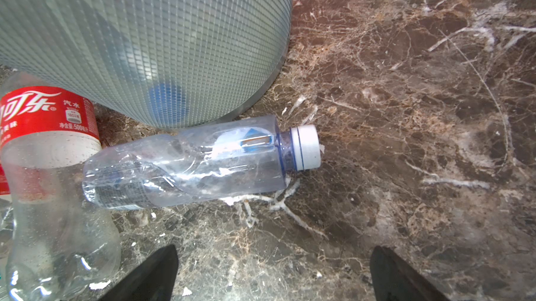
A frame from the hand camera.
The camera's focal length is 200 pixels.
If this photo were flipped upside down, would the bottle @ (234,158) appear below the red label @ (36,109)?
no
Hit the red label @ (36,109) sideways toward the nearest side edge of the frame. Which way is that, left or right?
left
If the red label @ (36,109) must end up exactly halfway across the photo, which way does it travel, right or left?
right
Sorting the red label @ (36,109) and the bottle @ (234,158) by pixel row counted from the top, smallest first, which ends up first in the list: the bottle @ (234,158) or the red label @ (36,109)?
the red label
